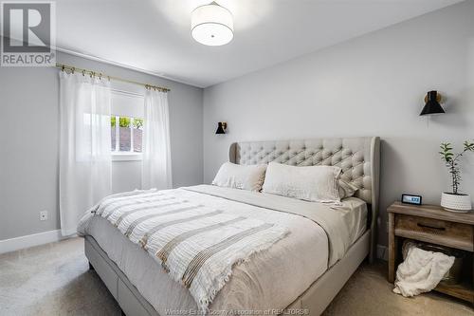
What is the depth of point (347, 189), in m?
2.217
